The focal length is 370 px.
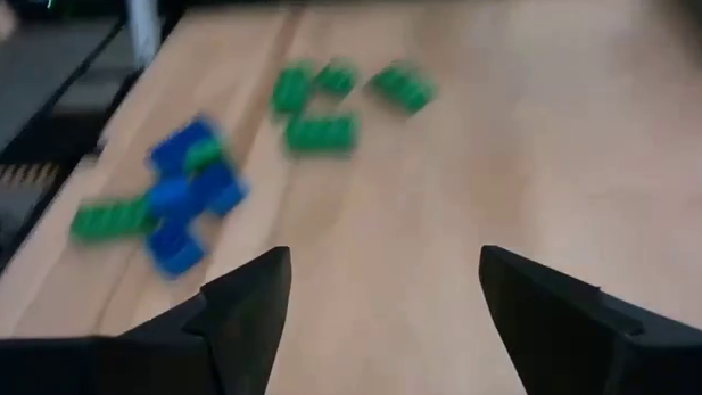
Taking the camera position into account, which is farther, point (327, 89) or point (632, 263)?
point (327, 89)

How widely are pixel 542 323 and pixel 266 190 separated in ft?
0.87

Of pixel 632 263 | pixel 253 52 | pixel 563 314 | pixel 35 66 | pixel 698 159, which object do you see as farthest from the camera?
pixel 35 66

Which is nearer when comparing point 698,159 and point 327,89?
point 698,159

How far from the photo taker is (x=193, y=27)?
1.691ft

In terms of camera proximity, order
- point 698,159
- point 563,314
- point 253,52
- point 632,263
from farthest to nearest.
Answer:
point 253,52
point 698,159
point 632,263
point 563,314

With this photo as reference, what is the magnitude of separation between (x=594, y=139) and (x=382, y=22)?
0.28m

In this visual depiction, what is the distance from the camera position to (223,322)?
6.2 cm

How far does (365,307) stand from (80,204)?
0.29m

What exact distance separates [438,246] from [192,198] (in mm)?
194

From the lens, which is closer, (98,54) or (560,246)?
(560,246)

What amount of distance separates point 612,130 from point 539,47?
0.423ft

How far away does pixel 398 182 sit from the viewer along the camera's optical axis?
0.984ft

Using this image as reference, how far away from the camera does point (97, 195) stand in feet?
1.13

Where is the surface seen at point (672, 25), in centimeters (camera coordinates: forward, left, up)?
(37.0, -32.9, 17.5)

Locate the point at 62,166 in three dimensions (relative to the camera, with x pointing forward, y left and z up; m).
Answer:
(0.375, 0.295, 0.031)

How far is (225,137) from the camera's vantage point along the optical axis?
1.196 feet

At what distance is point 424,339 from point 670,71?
0.34 meters

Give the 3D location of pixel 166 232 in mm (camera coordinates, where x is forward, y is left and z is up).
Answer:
(278, 139, -27)

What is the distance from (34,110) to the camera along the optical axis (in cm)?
44.1

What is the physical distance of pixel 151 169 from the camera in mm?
353

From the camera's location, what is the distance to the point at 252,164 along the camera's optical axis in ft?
1.10

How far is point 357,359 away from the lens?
22.4cm
